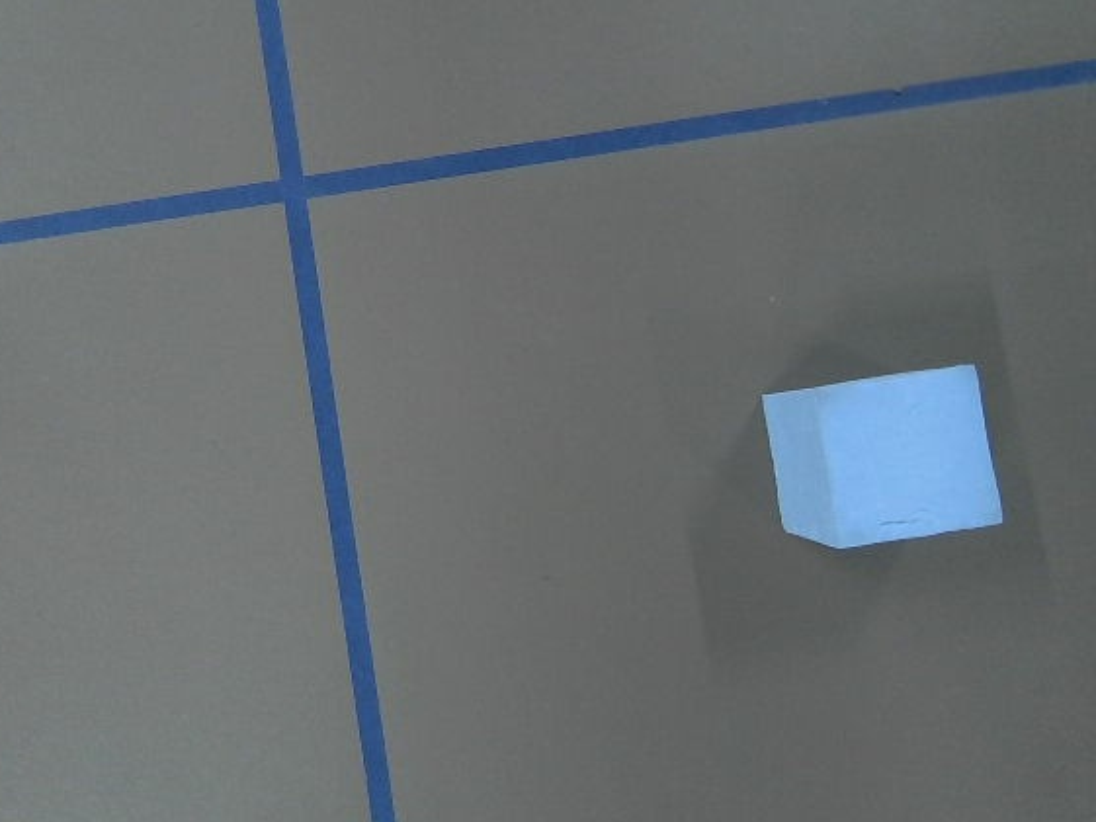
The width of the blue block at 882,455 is 79mm.
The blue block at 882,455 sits 329mm from the camera.
